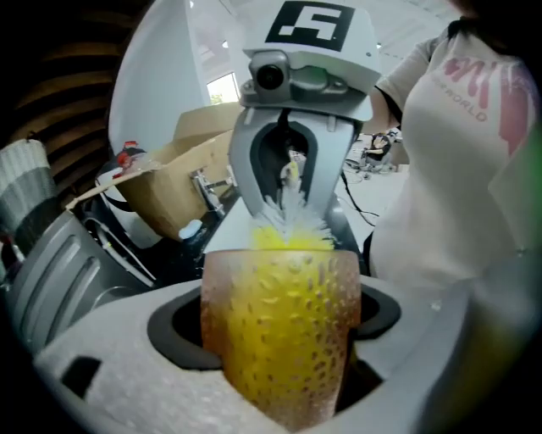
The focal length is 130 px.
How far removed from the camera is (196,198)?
0.454 m

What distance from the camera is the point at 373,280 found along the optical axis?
7.2cm

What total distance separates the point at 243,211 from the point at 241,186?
36.2 cm

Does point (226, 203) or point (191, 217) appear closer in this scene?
point (191, 217)

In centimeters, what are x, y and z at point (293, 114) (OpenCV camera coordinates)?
(1.4, -7.5, 8.2)

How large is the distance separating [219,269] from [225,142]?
26.43 inches

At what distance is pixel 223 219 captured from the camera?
0.434m

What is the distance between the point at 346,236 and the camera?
0.850ft

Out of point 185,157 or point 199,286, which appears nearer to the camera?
point 199,286

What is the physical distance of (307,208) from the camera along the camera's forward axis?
85 mm

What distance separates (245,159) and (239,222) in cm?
32.8

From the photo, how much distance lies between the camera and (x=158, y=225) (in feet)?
1.751

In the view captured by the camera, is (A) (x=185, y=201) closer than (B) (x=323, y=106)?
No

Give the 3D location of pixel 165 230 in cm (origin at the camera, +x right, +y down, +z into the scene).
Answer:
(-58.4, 8.9, 56.1)

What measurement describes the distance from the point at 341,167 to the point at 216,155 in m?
0.587

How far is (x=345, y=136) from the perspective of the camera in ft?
0.250

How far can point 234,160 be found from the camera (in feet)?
0.322

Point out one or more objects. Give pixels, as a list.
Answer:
- cup (279, 314)
